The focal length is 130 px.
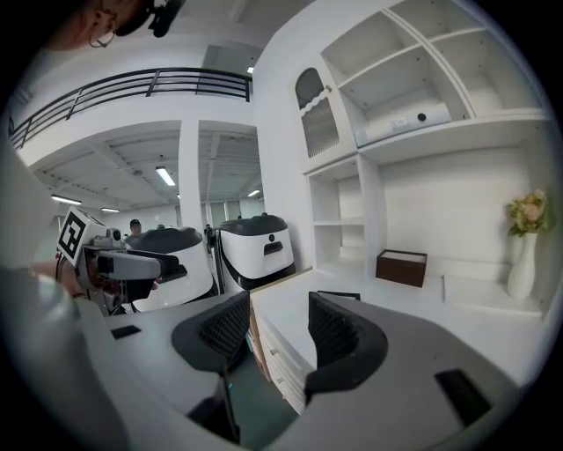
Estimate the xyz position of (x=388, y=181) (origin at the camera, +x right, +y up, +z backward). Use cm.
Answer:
(51.3, 21.1, -50.7)

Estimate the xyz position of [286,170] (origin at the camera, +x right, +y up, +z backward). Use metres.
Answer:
(0.063, 0.526, -1.185)

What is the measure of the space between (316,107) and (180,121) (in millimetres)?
1666

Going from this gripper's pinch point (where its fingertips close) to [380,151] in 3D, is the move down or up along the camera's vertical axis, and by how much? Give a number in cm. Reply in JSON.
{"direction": "up", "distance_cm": 32.0}

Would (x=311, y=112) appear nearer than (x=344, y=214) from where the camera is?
Yes

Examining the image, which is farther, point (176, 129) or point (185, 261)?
point (176, 129)

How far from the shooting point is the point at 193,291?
632 mm

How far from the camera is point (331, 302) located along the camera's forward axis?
0.264 feet

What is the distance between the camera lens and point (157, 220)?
3625 millimetres

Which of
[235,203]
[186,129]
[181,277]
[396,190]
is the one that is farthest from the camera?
[235,203]

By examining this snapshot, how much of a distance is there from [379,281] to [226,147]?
291.6cm

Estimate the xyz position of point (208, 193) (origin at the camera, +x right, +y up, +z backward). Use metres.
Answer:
(-2.342, 1.092, -3.981)

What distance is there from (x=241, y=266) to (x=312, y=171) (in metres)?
0.705

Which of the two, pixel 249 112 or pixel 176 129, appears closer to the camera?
pixel 176 129

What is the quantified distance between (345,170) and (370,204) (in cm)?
22.0

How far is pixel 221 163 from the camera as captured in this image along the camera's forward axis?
2902 mm

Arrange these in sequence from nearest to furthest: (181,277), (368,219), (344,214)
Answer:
(368,219)
(181,277)
(344,214)

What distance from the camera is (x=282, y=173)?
1245 millimetres

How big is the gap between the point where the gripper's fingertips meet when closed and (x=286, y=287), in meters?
0.486

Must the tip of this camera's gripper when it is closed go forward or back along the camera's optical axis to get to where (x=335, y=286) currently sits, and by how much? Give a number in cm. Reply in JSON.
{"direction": "forward", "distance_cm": 38.6}

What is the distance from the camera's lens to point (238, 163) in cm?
308.3

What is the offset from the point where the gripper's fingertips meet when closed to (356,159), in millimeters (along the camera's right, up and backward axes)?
(286, 295, -306)

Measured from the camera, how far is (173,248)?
0.581 m

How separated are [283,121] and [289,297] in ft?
4.691

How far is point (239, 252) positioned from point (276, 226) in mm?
319

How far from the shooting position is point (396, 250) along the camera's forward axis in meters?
0.505

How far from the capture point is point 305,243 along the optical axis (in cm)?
109.9
